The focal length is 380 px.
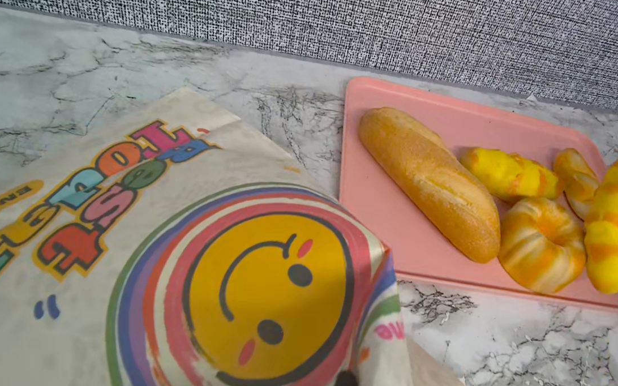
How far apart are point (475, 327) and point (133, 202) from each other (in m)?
0.305

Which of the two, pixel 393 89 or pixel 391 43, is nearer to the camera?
pixel 393 89

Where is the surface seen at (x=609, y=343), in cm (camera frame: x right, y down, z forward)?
(30.1, 14.0, 35.1)

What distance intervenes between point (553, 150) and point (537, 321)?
26.4 cm

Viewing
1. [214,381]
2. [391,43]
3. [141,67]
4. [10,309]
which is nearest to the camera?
[214,381]

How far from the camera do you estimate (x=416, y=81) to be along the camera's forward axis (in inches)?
20.95

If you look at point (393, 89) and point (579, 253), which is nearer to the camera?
point (579, 253)

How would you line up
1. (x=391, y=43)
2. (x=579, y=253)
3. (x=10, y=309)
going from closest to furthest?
1. (x=10, y=309)
2. (x=579, y=253)
3. (x=391, y=43)

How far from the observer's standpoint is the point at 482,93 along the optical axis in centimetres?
57.3

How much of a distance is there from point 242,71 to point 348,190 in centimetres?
20.5

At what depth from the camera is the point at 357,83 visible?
0.497 meters

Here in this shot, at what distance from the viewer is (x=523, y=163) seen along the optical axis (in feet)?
1.357

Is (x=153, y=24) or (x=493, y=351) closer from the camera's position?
(x=493, y=351)

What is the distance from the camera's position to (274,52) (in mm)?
529

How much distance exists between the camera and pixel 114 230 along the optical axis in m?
0.155

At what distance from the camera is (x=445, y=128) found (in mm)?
487

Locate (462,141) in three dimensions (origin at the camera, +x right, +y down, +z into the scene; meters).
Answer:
(0.204, -0.064, 0.477)

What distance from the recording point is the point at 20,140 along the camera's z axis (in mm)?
371

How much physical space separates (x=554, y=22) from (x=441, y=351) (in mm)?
480

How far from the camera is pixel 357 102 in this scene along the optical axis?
480 mm

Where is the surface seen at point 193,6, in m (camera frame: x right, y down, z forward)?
(-0.145, -0.226, 0.500)

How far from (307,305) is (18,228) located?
0.123 m

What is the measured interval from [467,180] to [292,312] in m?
0.300
